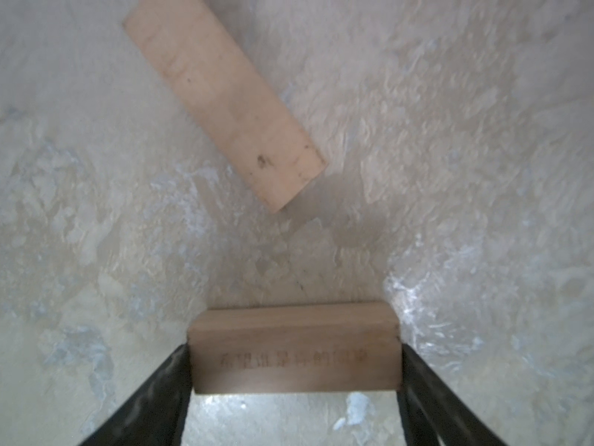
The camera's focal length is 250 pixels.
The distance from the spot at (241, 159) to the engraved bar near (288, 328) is 5.5 centimeters.
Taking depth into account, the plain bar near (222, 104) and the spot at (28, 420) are 16.6 centimeters apart.
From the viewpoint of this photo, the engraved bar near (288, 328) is 8.7 centimeters away.
